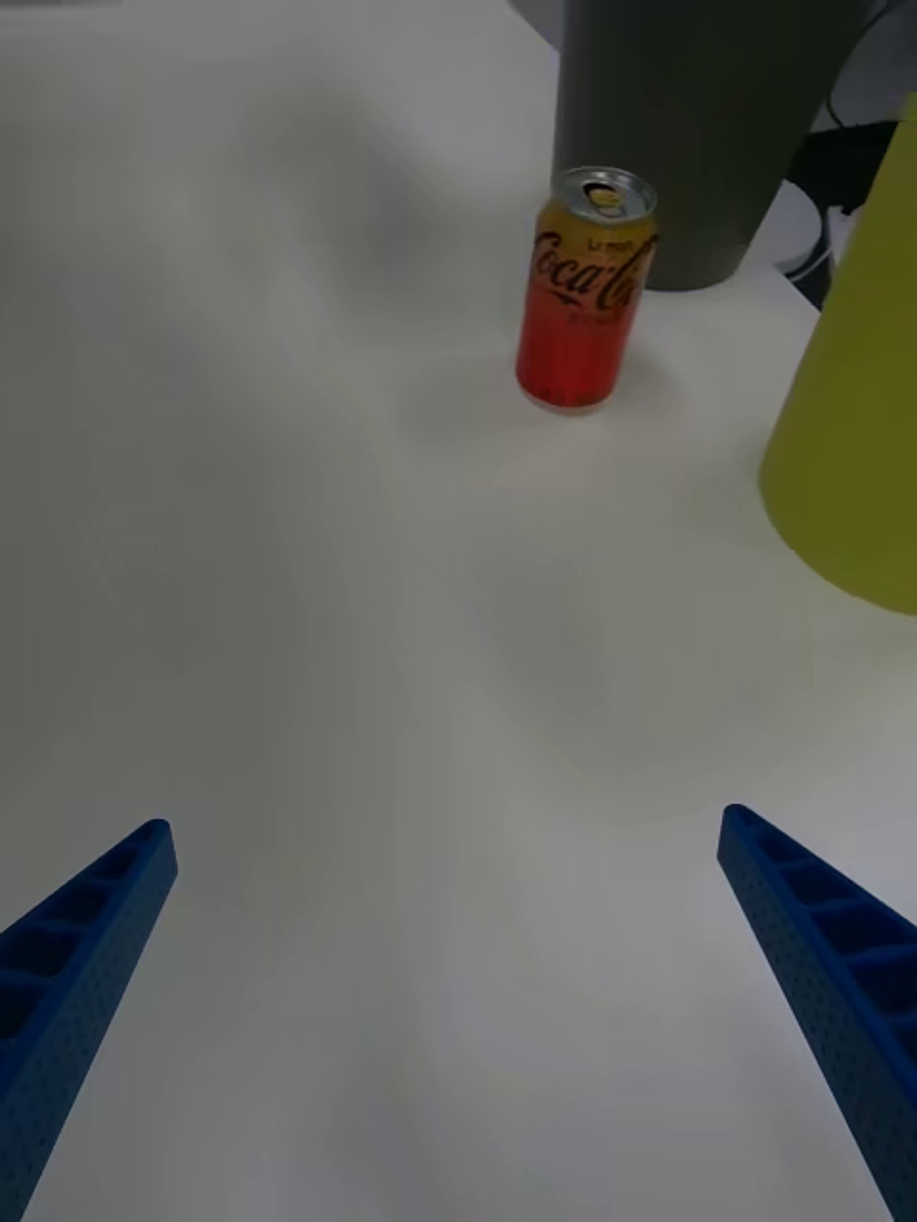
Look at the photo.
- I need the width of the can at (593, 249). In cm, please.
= 6.1
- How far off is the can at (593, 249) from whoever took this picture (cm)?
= 38.2
